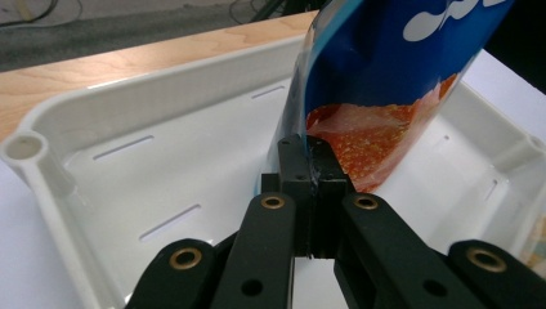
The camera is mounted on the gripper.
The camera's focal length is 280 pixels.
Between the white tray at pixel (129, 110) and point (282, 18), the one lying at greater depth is point (282, 18).
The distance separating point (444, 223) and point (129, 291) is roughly 210 mm.
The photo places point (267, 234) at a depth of 62 mm.
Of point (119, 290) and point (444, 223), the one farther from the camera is point (444, 223).
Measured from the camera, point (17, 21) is 1057 mm away.
